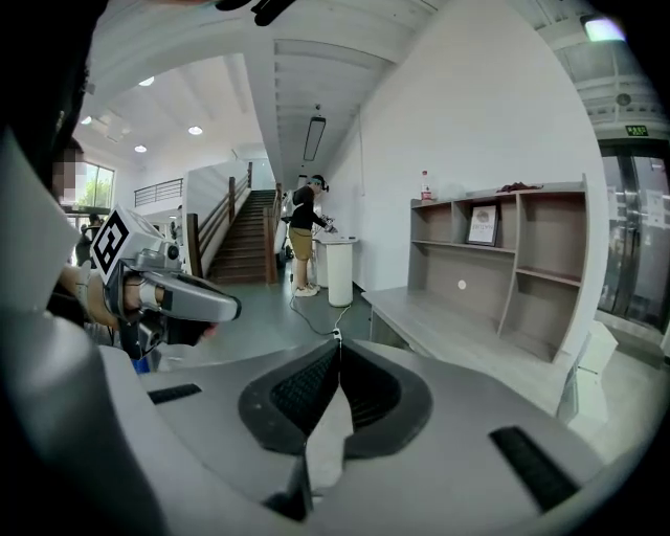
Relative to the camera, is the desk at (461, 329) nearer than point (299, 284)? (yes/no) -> yes
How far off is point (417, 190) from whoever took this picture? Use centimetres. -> 102.7 centimetres
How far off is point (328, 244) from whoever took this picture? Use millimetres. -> 1675 millimetres
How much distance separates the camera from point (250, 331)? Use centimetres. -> 129.3 centimetres
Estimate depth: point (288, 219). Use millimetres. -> 2076 millimetres
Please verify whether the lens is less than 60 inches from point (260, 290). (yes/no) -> no
